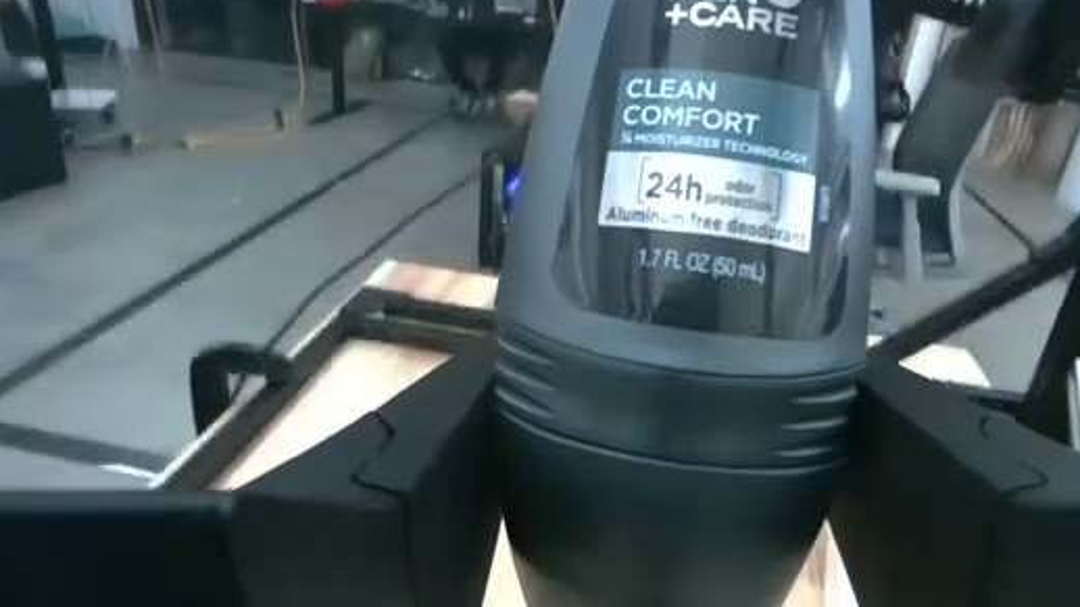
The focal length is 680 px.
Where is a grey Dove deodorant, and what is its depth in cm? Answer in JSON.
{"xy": [684, 213], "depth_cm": 7.7}
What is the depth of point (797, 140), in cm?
7.9
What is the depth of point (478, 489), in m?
0.080
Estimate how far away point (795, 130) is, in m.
0.079
